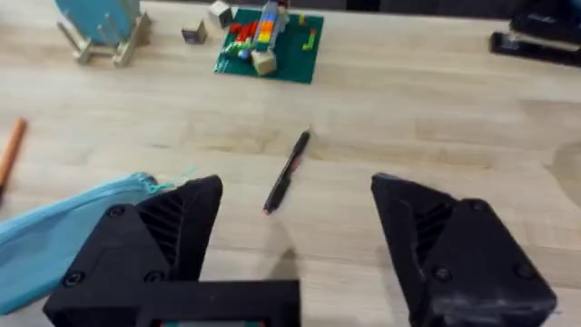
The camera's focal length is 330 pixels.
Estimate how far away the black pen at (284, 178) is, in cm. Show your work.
Real span ≈ 13.5 cm
Edges: (267, 214), (309, 129)
Span in the image = √((309 − 267)² + (214 − 129)²) = 95 px
Distance from the camera = focal length × real span / span in the image = 330 × 13.5 / 95 = 46.9 cm
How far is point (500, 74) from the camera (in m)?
0.529
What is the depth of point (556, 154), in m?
0.458
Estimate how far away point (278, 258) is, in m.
0.400
